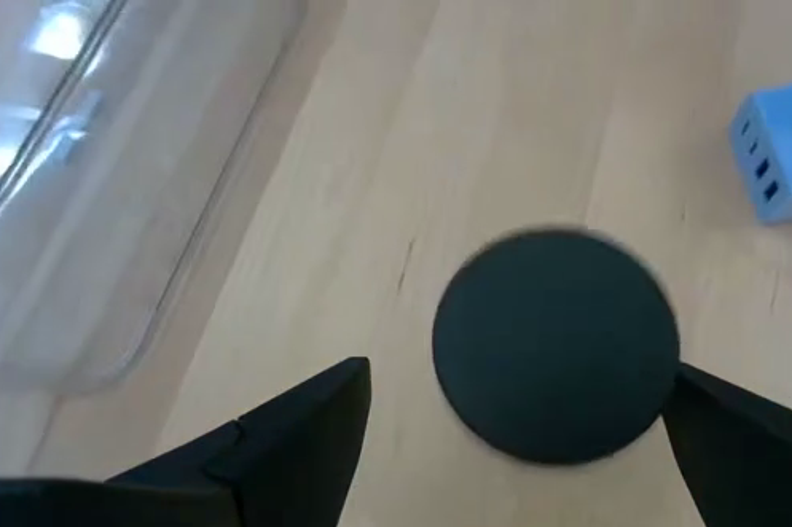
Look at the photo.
Is the black round cap at (558, 343) slimmer than 3 cm?

nope

Determine whether the black round cap at (558, 343) must move left or right to become horizontally centred in the image.

left

